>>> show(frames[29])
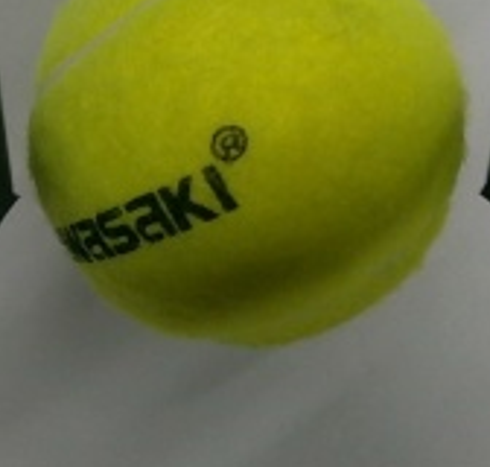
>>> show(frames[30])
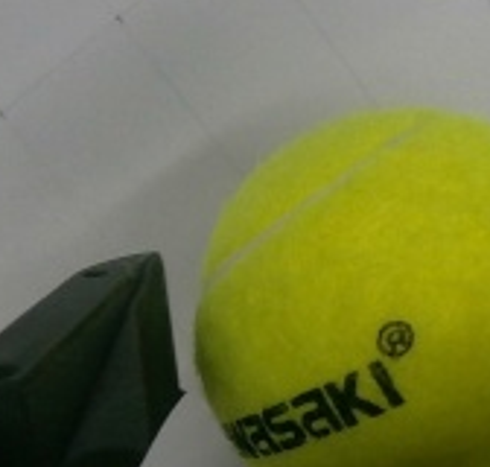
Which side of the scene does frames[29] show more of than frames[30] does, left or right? right
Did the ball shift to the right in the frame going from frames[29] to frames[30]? yes
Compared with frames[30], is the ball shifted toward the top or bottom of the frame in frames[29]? top
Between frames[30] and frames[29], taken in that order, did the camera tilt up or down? down
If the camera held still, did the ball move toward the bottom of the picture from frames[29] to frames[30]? yes
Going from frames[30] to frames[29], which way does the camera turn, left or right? right
